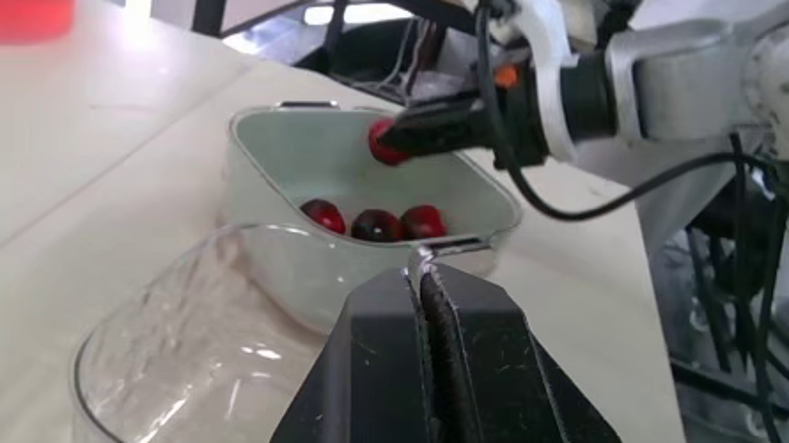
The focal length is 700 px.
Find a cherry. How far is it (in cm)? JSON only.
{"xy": [325, 206], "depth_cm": 38.5}
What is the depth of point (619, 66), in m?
0.34
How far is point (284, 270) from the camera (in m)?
0.34
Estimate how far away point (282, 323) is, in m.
0.36
